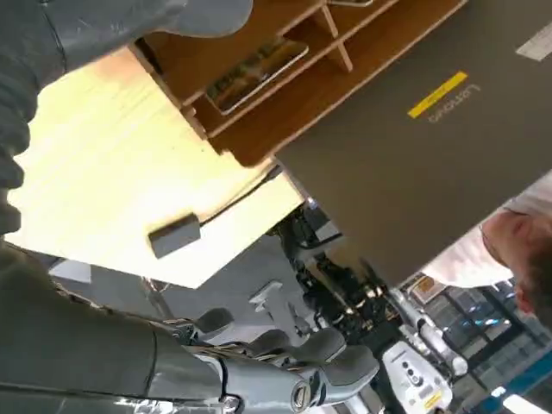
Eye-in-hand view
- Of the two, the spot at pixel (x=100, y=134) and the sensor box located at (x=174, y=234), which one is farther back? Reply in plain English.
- The sensor box located at (x=174, y=234) is further.
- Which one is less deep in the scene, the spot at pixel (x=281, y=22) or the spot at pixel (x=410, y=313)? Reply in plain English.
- Looks like the spot at pixel (x=281, y=22).
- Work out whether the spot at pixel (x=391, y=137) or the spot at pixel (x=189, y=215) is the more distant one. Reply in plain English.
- The spot at pixel (x=189, y=215) is the more distant one.
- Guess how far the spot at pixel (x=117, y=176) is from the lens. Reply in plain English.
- 15.3 inches or so.
